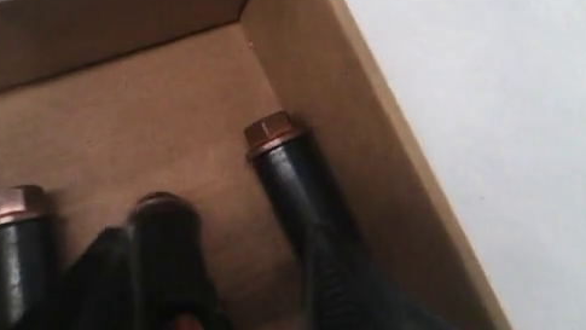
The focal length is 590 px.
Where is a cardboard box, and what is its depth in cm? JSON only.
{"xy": [123, 111], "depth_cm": 18.3}
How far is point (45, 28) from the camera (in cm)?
15.3
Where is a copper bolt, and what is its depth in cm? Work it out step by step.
Location: (274, 129)
Edge pixels: (247, 143), (292, 121)
Span in pixels = √((292 - 247)² + (143 - 121)²) = 50 px
Physical span ≈ 1.5 cm
Distance = focal length · physical span / span in pixels = 590 · 1.5 / 50 = 17.7 cm
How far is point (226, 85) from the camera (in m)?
0.193
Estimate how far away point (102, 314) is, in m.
0.088
